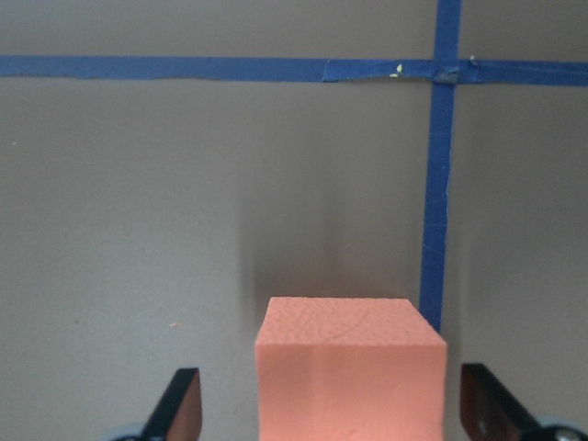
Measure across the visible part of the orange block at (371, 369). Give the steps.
Physical size ~ 5.6 cm
Edge pixels: (257, 369), (445, 369)
Size in the image = 445 - 257 = 188 px
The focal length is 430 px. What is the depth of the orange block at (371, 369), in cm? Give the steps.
Distance = focal length * physical size / size in the image = 430 * 5.6 / 188 = 12.8 cm
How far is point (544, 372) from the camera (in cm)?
18.7
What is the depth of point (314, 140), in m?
0.182
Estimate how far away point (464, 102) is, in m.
0.179
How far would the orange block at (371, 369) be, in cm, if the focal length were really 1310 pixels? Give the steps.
Distance = focal length * physical size / size in the image = 1310 * 5.6 / 188 = 39.0 cm
